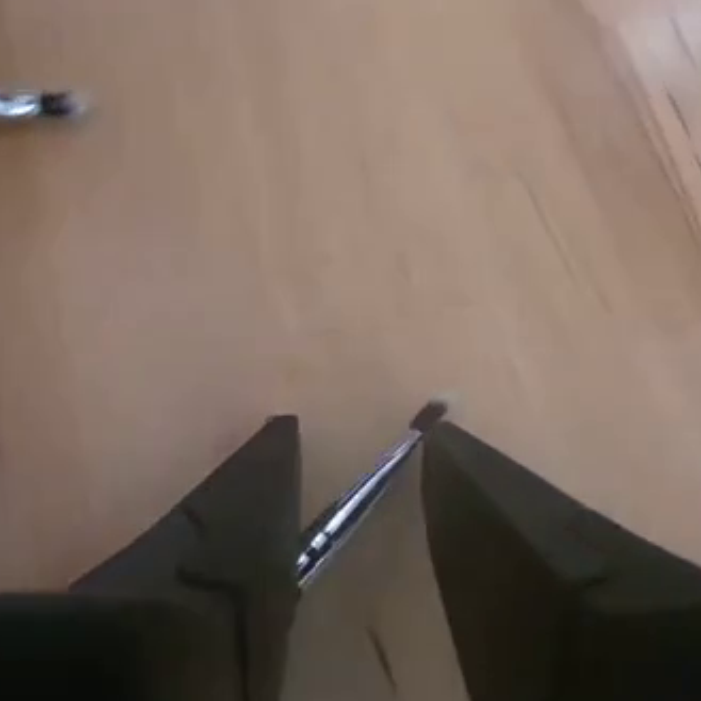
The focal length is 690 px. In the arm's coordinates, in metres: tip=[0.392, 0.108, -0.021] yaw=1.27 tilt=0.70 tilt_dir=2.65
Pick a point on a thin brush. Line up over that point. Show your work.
Thin brush: pixel (369, 493)
Going straight down, the gripper lands at: (367, 450)
Offset right in the picture: about -0.002 m
Offset up in the picture: about -0.008 m
Picture right, in the arm's axes = (cos(yaw), sin(yaw)) = (cos(1.27), sin(1.27)) = (0.296, 0.955)
Picture up, in the arm's axes = (-sin(yaw), cos(yaw)) = (-0.955, 0.296)
Move = offset right * picture right + offset up * picture up = -0.002 * (0.296, 0.955) + (-0.008) * (-0.955, 0.296) = (0.007, -0.004) m
New position = tip + move = (0.392, 0.108) + (0.007, -0.004) = (0.399, 0.104) m
Length of the move = sqrt(0.007^2 + (-0.004)^2) = 0.008 m
Lined up before moving (within 0.02 m)? 0.008 < 0.02, so yes
